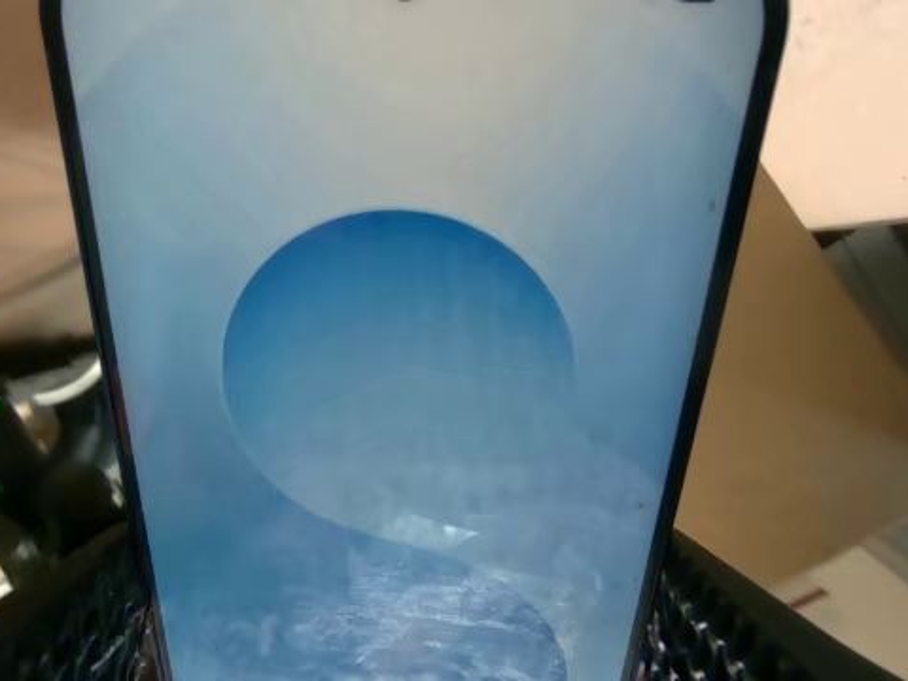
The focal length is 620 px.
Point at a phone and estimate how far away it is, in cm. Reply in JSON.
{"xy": [411, 192], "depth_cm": 6.9}
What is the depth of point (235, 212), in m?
0.07
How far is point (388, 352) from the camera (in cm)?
7.6
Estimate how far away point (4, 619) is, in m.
0.06
